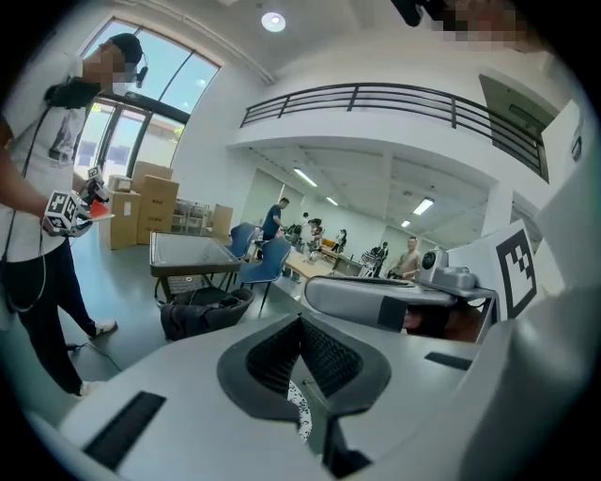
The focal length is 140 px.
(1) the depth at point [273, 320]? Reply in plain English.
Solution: Depth: 0.09 meters.
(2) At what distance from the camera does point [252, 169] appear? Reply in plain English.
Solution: It's about 4.14 meters away.
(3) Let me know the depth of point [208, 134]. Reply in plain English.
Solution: Point [208, 134] sits about 2.67 meters away.
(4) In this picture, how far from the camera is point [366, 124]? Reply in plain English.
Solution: Maybe 1.70 meters.
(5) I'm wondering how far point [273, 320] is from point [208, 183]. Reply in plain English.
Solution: About 4.27 meters, straight-line.
